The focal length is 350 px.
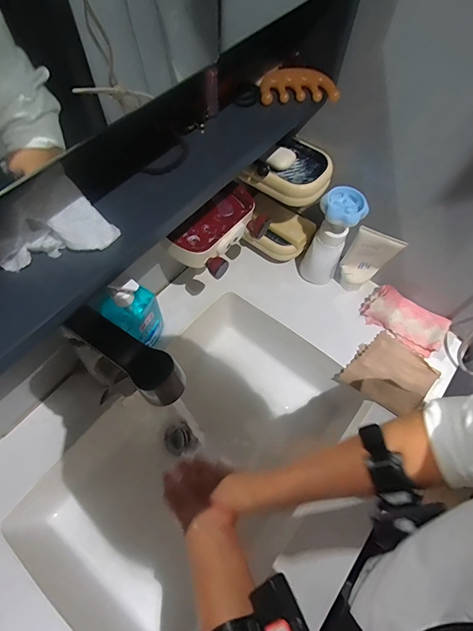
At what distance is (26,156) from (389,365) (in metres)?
0.665

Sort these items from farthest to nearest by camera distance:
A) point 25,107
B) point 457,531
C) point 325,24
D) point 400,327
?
point 400,327 > point 25,107 > point 325,24 > point 457,531

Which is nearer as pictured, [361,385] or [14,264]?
[14,264]

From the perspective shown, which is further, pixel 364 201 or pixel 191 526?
pixel 364 201

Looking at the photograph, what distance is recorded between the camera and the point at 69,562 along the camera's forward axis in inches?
20.81

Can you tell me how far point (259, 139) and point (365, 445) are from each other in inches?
15.41

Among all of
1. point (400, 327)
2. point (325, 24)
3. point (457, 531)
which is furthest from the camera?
point (400, 327)

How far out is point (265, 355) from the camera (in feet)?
2.414

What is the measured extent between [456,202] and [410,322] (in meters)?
0.221

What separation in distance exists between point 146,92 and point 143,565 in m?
0.877

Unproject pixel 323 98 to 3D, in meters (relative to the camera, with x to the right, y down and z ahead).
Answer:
(0.109, -0.273, 0.445)

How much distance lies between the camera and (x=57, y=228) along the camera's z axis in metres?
0.299

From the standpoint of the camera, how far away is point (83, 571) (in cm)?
53.4

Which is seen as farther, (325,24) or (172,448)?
(172,448)

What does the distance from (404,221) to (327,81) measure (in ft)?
0.843

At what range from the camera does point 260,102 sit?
1.426 ft

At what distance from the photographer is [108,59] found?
66.3 centimetres

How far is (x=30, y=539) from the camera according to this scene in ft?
1.658

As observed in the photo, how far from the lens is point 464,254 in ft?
1.835

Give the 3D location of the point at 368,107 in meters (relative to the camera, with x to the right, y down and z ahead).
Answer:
(0.187, -0.295, 0.502)

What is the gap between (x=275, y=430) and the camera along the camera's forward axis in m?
0.646

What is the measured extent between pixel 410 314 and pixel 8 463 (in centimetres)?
71.0

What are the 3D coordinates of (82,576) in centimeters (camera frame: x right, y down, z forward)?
(-22.9, 38.8, 52.7)
